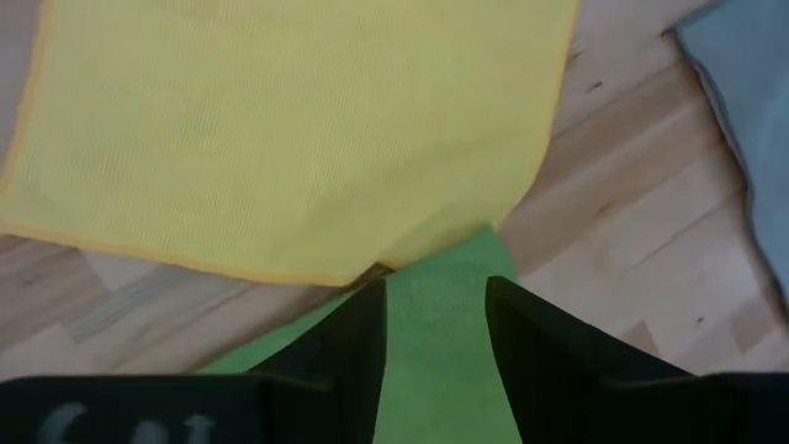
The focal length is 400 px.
Question: hand lined up w/ the yellow towel at (280, 141) to within 3.6 cm? Write 1 for yes and 0 for no.
Answer: 0

Question: What horizontal-and-vertical displacement aligns the gripper with the green towel at (445, 406)?
Answer: right 2.2 cm, down 15.5 cm

Question: How far is the yellow towel at (280, 141) from me, looking through this camera?
Answer: about 23.7 cm

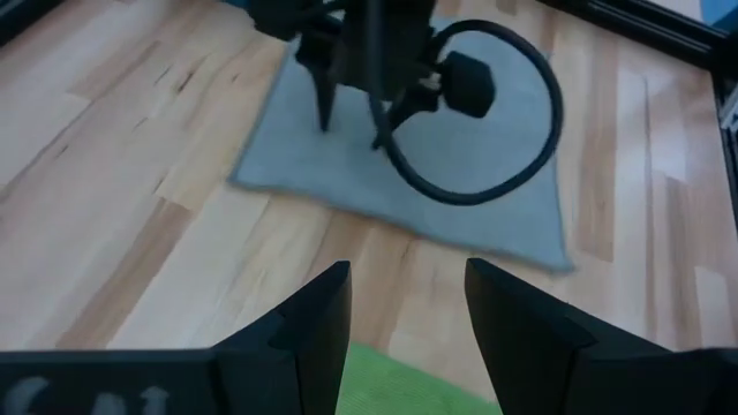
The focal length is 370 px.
Question: How far is the green towel at (388, 387) from me, looking through this camera?
Answer: about 25.8 cm

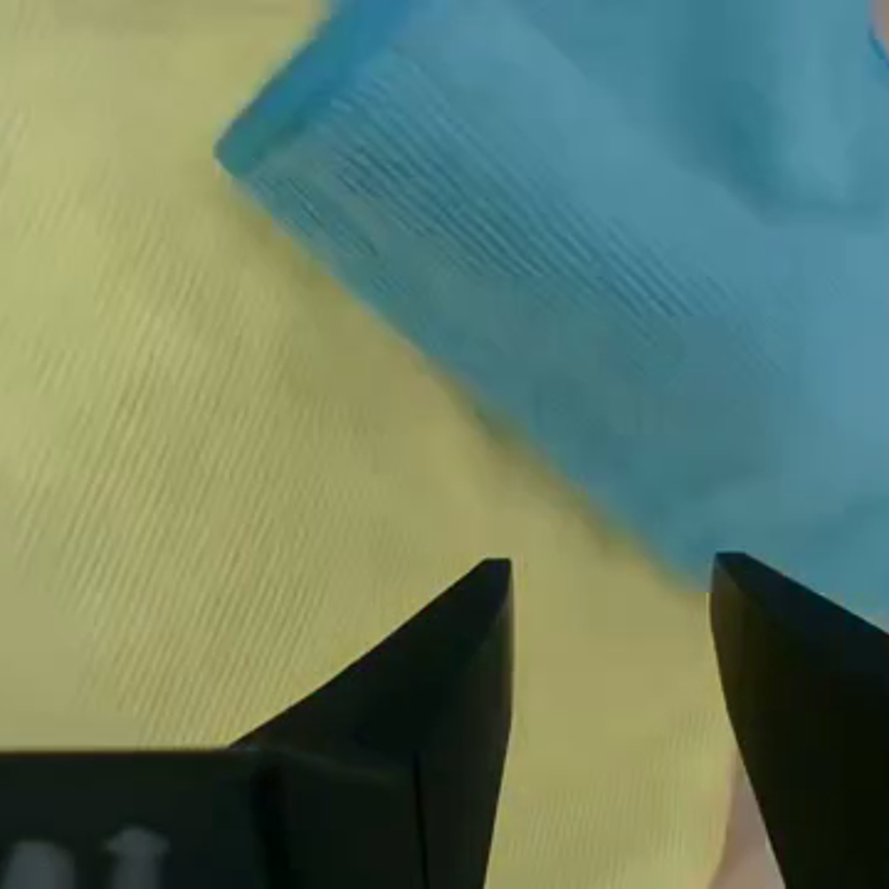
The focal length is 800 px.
Question: How far is the turquoise towel at (771, 292) from me, looking through this camera?
Answer: about 16.3 cm

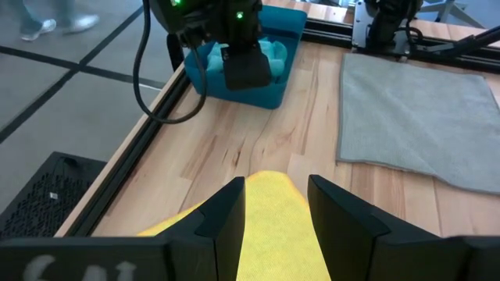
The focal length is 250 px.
Question: How far is the yellow towel at (280, 257) from me, looking through this camera?
Answer: about 31.7 cm

